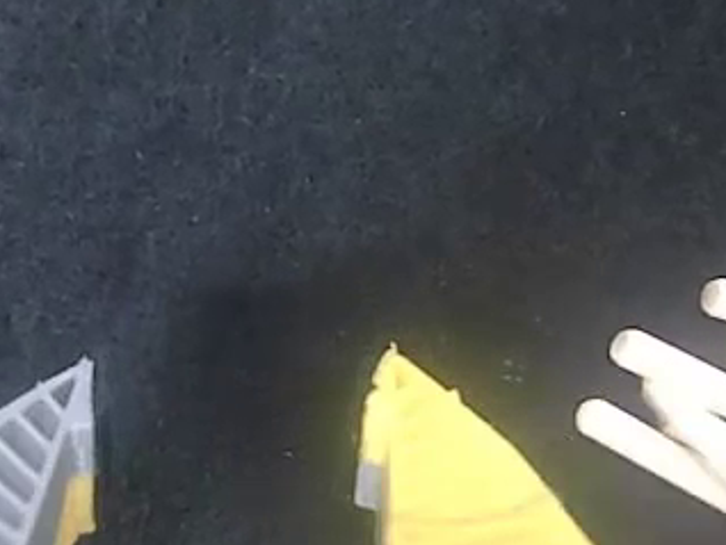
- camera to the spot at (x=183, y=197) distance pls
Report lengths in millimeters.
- 137 mm
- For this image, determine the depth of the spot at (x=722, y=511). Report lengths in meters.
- 0.158 m
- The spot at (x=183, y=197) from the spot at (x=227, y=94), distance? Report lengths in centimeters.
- 1.5 cm
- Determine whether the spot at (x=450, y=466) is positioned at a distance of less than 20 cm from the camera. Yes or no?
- Yes
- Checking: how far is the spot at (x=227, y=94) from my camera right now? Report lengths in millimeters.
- 136 mm
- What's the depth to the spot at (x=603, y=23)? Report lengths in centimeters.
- 14.4 cm
